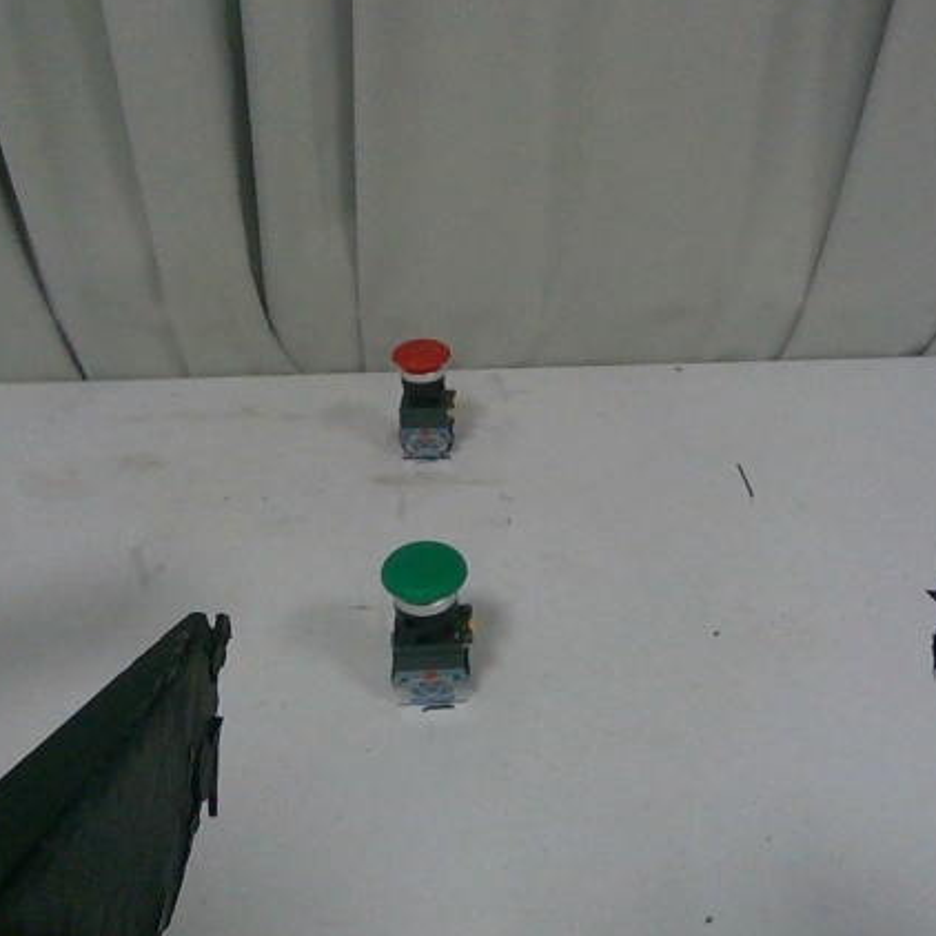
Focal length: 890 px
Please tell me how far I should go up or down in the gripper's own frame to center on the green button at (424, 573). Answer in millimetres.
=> 189 mm down.
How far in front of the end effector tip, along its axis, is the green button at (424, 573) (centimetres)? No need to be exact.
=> 23 cm.
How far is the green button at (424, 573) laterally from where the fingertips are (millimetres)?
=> 31 mm left.
